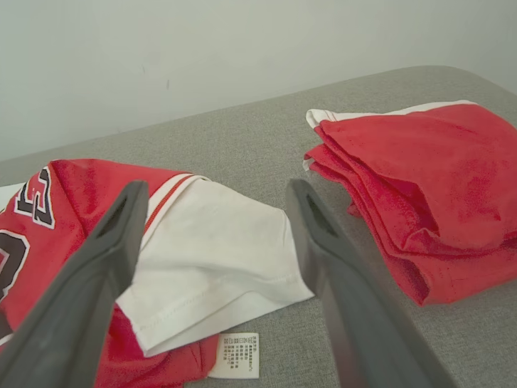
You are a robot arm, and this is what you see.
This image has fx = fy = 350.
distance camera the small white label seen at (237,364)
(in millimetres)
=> approximately 198 mm
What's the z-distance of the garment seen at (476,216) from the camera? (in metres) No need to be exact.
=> approximately 0.20 m
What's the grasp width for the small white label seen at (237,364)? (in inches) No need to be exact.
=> approximately 1 in
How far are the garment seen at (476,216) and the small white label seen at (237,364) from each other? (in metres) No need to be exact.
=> approximately 0.16 m
